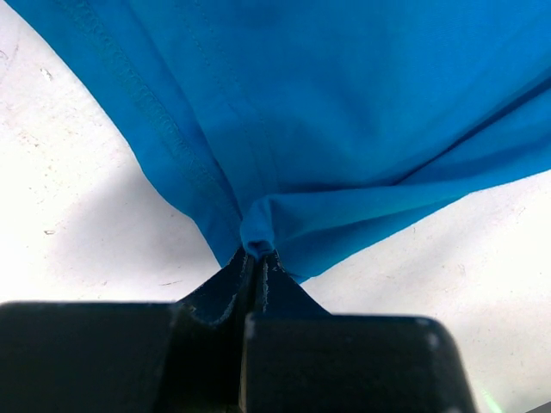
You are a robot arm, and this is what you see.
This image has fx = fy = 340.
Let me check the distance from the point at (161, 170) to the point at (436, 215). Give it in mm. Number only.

130

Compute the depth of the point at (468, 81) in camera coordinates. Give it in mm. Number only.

135

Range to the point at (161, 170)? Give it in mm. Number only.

137

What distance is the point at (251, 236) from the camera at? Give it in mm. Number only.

134

